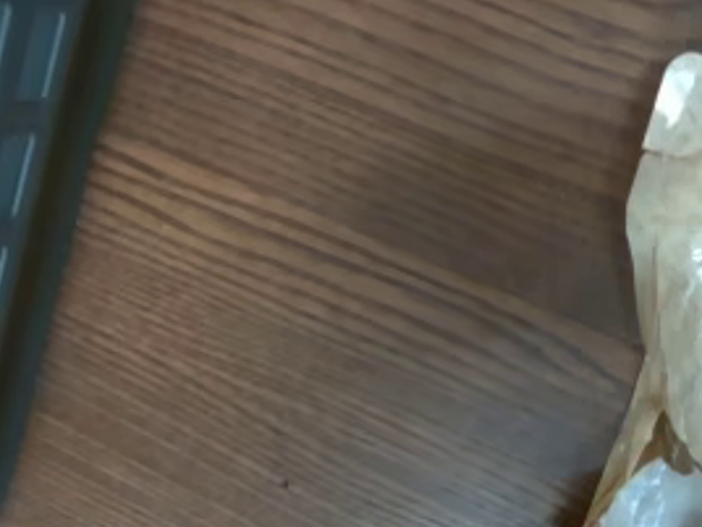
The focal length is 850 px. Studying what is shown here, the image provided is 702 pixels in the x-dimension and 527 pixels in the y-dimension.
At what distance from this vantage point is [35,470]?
1.177ft

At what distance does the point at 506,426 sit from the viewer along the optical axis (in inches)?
10.92

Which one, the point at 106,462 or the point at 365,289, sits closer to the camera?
the point at 365,289

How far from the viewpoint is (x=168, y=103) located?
312 millimetres

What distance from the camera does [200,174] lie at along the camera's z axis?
1.020 feet

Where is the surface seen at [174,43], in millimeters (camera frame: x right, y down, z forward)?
(-56, -73, 308)

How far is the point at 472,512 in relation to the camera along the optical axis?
0.286 meters

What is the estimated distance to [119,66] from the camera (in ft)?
1.043

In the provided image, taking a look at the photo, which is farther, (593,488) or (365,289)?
(365,289)

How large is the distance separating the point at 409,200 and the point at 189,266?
8.5cm

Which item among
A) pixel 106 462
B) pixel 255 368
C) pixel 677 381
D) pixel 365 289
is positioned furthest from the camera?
pixel 106 462

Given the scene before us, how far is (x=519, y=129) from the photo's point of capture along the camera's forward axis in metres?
0.264

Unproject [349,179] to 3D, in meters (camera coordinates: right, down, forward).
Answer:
(0.001, -0.027, 0.289)

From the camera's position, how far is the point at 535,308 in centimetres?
26.9

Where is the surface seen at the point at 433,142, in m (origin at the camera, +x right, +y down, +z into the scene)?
(0.027, -0.038, 0.276)

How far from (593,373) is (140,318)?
164 mm

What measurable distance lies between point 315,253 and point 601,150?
10.2 centimetres

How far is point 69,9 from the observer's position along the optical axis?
26.9 cm

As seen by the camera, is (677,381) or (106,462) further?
(106,462)

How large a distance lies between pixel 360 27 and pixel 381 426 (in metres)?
0.132

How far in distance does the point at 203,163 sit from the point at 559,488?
0.163m

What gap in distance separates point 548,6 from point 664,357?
11.2 cm

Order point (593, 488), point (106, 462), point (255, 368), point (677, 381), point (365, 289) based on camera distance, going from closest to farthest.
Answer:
1. point (677, 381)
2. point (593, 488)
3. point (365, 289)
4. point (255, 368)
5. point (106, 462)
